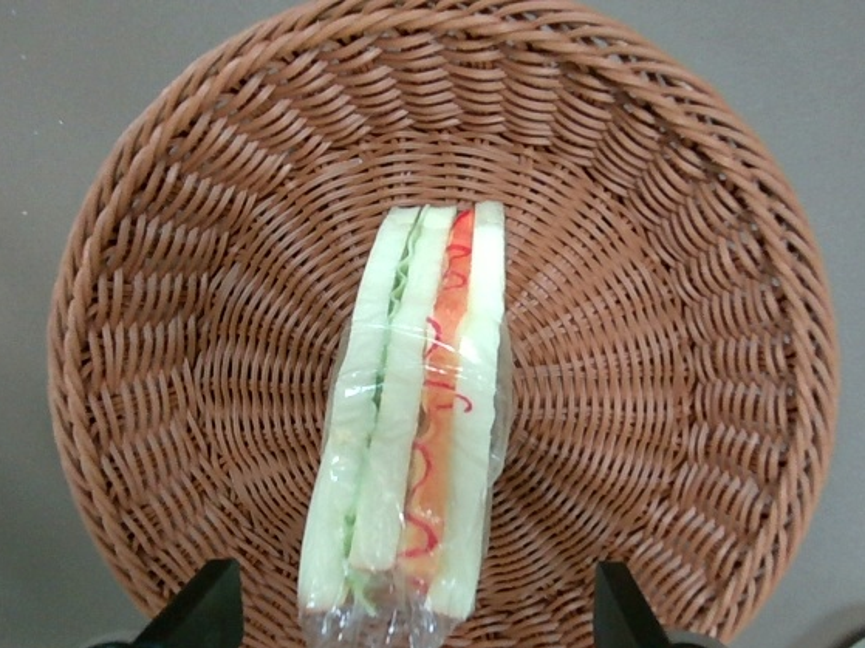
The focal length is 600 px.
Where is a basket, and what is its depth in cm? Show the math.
Location: (153, 311)
Edge pixels: (50, 371), (837, 371)
Apparent size = 837 - 50 = 787 px
Actual size ≈ 29.0 cm
Depth = focal length × actual size / apparent size = 600 × 29.0 / 787 = 22.1 cm
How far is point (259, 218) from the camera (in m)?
0.253
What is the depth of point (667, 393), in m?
0.258
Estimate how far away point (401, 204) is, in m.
0.244
